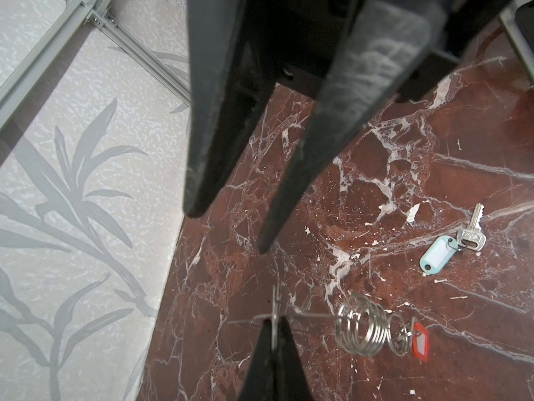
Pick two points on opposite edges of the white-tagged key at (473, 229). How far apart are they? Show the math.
Actual size ≈ 5.2 cm
Opposite edges: (468, 248), (481, 204)
Apparent size = sqrt((481 - 468)^2 + (248 - 204)^2) = 46 px
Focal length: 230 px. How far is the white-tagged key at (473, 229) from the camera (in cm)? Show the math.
Distance from the camera = focal length * actual size / apparent size = 230 * 5.2 / 46 = 26.0 cm
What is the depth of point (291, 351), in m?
0.07
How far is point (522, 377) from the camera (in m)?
0.20
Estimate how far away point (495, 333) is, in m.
0.22
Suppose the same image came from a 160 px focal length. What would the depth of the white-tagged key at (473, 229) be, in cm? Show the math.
Distance from the camera = focal length * actual size / apparent size = 160 * 5.2 / 46 = 18.1 cm
